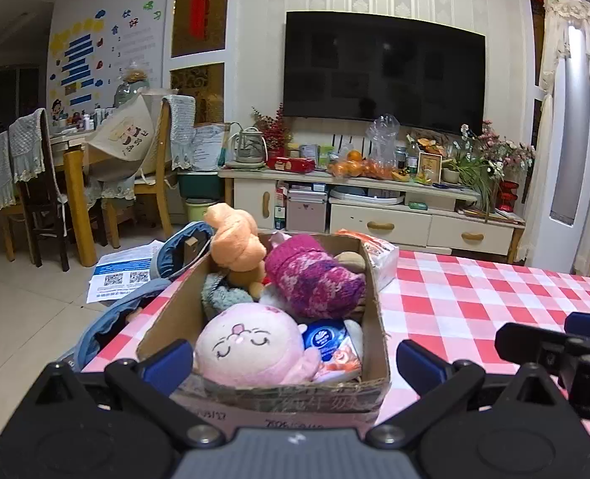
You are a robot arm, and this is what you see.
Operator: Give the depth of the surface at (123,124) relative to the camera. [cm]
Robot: About 130.3 cm
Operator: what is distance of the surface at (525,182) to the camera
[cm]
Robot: About 151.6 cm
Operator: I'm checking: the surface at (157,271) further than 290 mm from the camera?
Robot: Yes
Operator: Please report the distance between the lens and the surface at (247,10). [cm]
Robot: About 154.0 cm
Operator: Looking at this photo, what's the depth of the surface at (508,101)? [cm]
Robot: About 143.0 cm
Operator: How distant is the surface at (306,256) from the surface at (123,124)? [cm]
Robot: About 142.6 cm
